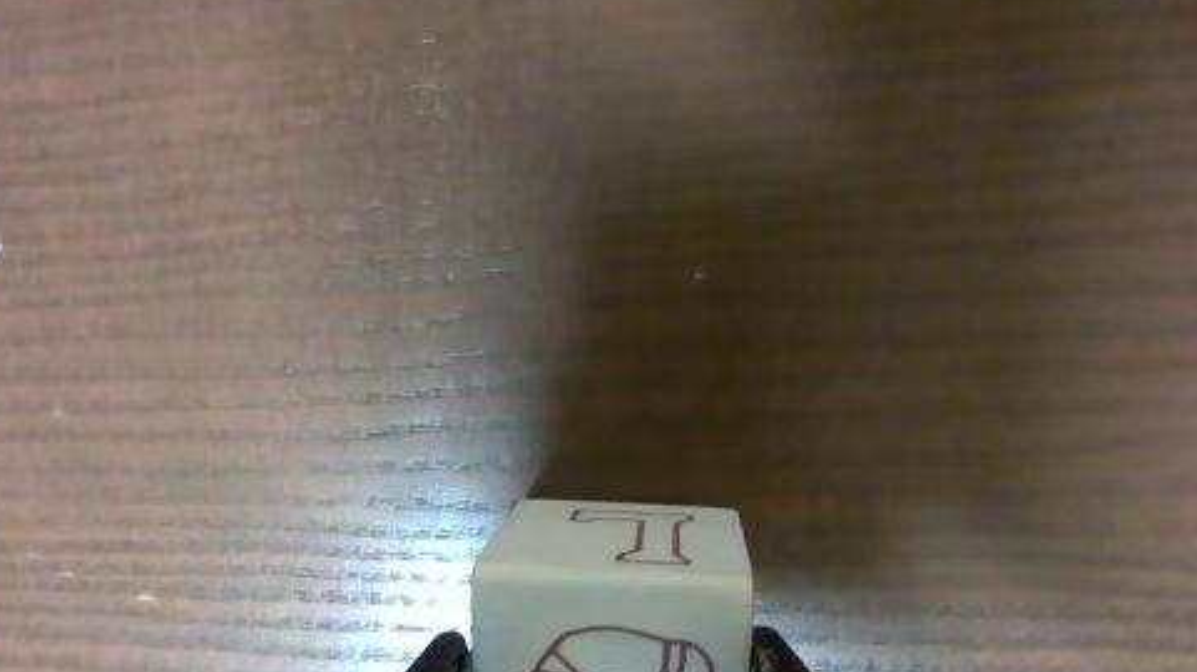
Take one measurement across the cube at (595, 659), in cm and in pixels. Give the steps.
Physical span ≈ 2.9 cm
Edge pixels: (474, 653), (747, 668)
Span in pixels = √((747 − 474)² + (668 − 653)²) = 273 px
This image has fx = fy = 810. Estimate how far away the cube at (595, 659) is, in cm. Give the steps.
Depth = focal length × physical span / span in pixels = 810 × 2.9 / 273 = 8.6 cm
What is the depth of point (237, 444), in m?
0.122
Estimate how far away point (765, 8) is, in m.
0.104
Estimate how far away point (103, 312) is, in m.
0.123
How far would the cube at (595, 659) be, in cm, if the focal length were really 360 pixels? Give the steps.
Depth = focal length × physical span / span in pixels = 360 × 2.9 / 273 = 3.8 cm
